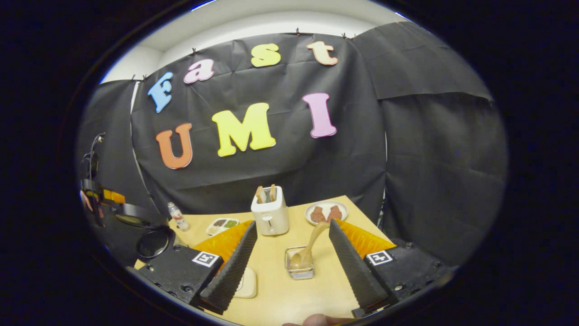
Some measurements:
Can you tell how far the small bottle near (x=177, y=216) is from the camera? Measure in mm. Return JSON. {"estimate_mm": 544}
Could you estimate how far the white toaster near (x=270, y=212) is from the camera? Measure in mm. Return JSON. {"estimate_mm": 521}
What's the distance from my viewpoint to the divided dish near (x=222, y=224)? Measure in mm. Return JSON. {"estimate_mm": 651}
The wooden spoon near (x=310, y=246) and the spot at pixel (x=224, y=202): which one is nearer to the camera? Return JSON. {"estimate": "wooden spoon near (x=310, y=246)"}
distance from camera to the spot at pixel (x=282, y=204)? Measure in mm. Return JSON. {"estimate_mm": 556}
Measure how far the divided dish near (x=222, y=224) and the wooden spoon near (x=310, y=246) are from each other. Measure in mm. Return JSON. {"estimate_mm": 525}
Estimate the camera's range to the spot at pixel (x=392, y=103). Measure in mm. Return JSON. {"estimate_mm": 710}
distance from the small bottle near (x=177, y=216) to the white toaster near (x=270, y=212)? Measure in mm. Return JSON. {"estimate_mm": 524}
